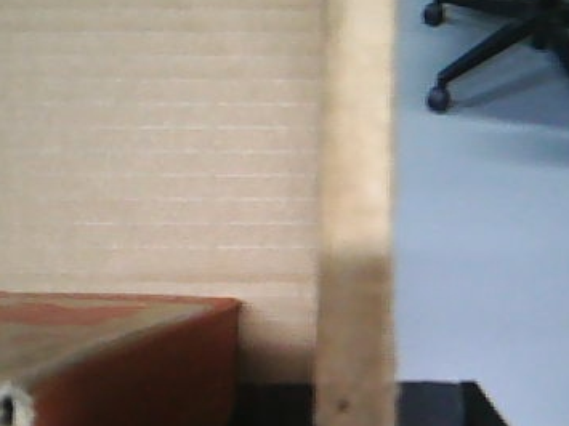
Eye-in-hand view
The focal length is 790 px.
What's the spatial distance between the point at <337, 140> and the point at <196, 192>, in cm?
18.7 cm.
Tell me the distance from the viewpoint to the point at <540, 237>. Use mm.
1058 mm.
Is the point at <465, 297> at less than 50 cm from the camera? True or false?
False.
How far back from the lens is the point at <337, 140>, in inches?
3.3 in.
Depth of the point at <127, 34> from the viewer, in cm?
28.0 cm.
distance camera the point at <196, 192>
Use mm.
268 mm.
